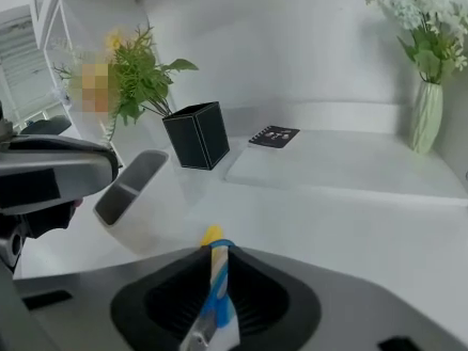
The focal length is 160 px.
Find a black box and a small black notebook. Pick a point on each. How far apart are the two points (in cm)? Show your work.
Black box: at (197, 136), depth ≈ 29.0 cm
Small black notebook: at (275, 138), depth ≈ 32.7 cm
Difference across the image ≈ 15.8 cm
Depth difference = 32.7 - 29.0 = 3.7 cm
Straight-line distance = √(difference across the image² + depth difference²) = √(15.8² + 3.7²) = 16.2 cm
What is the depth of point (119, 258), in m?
0.194
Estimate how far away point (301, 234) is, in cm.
16.3
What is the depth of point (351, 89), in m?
0.264
